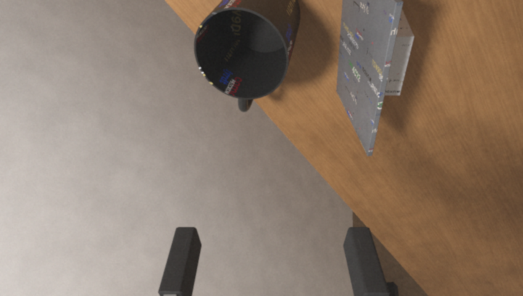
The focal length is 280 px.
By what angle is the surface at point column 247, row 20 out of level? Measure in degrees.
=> 0°
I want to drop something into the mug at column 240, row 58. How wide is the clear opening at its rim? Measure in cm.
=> 7.8 cm
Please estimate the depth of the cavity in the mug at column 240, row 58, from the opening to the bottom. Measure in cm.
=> 9.4 cm
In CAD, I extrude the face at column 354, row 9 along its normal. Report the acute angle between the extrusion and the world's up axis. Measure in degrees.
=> 75°
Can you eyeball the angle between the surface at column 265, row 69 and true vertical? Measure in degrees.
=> 0°
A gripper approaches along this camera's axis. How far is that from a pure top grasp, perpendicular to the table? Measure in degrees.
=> 45°
